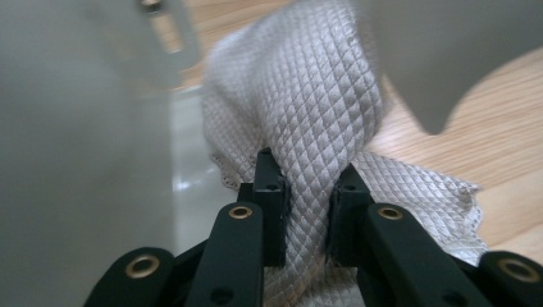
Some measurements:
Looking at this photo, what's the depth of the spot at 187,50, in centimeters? Approximately 12.7 cm.
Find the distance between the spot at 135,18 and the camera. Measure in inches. Approximately 4.2 in.
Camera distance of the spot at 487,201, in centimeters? Approximately 11.2 cm.
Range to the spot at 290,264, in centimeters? Approximately 8.0 cm.
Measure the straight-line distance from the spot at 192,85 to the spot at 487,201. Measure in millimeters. Approximately 143 mm.
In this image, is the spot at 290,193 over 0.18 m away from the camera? Nope.
